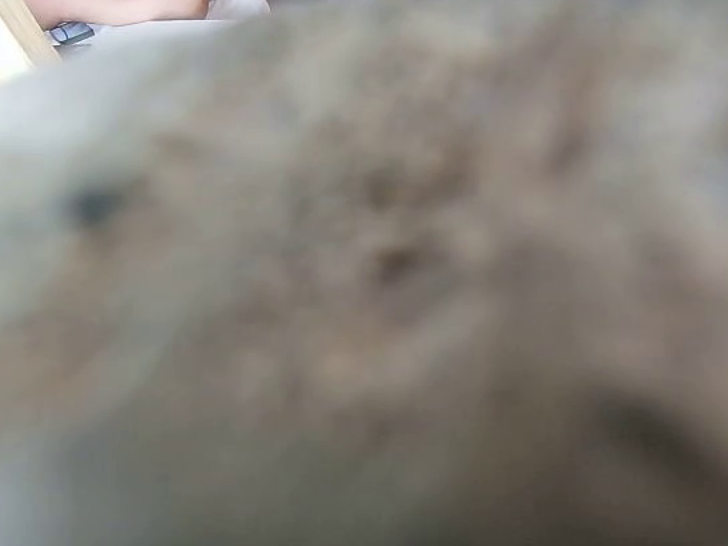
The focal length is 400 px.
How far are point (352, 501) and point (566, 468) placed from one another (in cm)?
4.0

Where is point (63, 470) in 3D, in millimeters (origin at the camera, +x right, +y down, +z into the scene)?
(-60, 40, 80)

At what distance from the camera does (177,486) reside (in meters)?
0.075

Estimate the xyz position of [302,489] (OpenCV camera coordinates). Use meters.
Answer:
(-0.011, 0.040, 0.073)

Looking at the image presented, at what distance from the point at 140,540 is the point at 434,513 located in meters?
0.052

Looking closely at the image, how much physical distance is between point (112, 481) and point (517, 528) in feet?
0.249

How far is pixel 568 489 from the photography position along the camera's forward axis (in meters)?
0.068

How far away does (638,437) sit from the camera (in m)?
0.072

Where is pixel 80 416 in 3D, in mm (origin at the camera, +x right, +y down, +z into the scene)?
(-61, 31, 88)

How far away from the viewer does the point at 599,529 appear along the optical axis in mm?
64

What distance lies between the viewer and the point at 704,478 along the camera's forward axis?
68 mm

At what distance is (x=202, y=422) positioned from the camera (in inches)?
3.29

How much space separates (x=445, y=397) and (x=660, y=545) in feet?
0.141

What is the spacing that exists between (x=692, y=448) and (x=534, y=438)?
1.13 inches

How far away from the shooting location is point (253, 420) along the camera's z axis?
83 millimetres

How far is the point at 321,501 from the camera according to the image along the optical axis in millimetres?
71

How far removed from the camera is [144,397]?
0.292 feet
